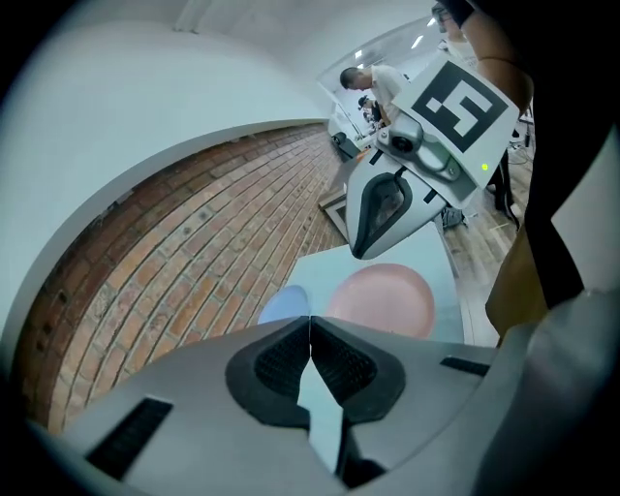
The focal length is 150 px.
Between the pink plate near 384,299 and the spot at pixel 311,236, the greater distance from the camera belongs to the spot at pixel 311,236.
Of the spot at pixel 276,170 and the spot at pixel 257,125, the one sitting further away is the spot at pixel 276,170.
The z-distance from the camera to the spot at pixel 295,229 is 89.0 cm.
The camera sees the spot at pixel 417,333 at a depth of 23.3 cm.
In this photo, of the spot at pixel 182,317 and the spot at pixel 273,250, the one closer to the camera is the spot at pixel 182,317.
